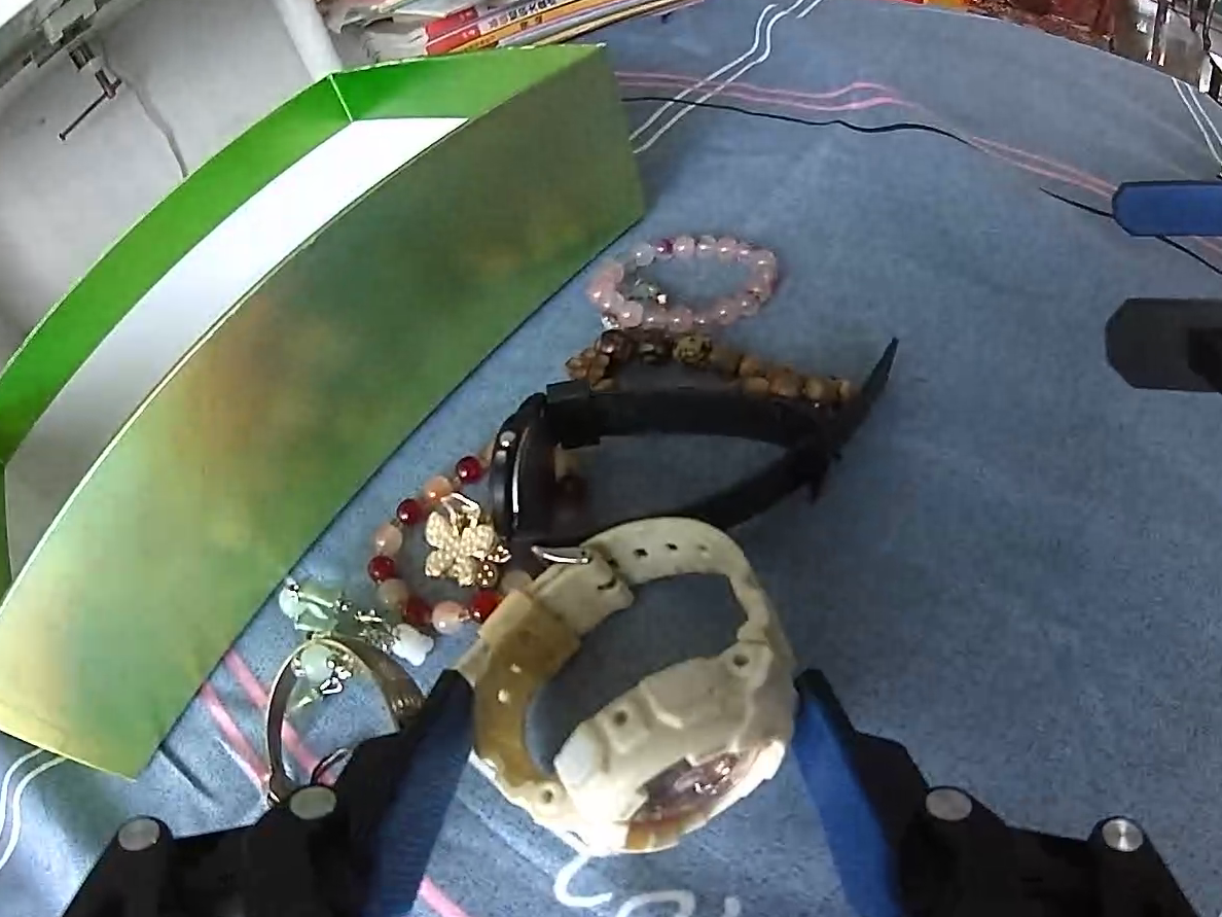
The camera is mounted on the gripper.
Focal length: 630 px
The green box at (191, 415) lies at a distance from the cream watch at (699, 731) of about 0.132 m.
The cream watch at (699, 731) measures 0.058 m across.
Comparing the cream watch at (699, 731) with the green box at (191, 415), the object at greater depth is the green box.
